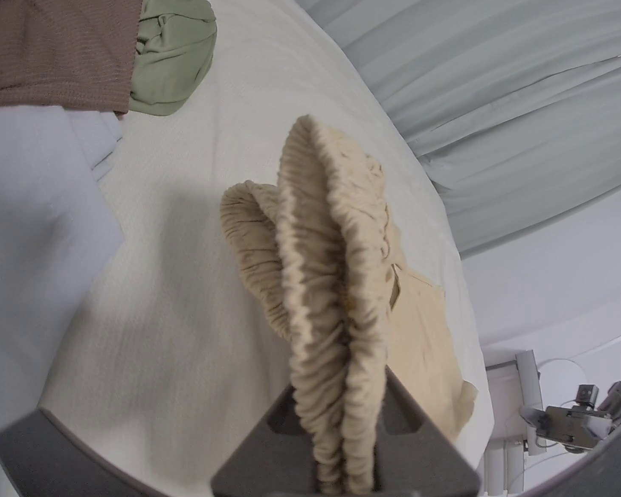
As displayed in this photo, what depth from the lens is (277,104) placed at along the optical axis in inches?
8.97

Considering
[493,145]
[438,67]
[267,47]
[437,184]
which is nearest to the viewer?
[267,47]

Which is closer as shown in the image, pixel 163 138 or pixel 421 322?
pixel 163 138

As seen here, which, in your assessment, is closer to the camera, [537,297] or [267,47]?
[267,47]

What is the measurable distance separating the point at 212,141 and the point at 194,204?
0.057 meters

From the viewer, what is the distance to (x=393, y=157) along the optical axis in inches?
23.74

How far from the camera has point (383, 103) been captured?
95.0 cm

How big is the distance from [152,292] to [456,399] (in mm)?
442

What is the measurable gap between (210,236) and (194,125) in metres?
0.089

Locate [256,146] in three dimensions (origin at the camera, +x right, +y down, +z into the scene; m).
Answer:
(-0.049, -0.090, 0.185)

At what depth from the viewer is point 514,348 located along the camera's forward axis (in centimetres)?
152.6

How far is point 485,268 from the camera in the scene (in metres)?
1.680

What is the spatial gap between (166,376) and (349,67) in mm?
1032

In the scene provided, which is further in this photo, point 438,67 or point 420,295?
point 438,67

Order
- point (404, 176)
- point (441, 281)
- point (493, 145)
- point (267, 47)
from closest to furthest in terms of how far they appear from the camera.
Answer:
point (267, 47) → point (441, 281) → point (404, 176) → point (493, 145)

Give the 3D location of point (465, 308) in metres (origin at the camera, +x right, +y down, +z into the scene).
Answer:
(0.593, 0.243, 0.717)

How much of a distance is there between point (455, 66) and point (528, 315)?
2030 mm

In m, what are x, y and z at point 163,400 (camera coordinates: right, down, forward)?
(-0.071, 0.072, 0.084)

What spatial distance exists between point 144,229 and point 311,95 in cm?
31.9

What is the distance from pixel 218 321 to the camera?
0.120m

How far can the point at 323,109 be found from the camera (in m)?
0.318

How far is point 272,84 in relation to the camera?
23.3 cm

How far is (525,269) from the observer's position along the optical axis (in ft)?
4.610
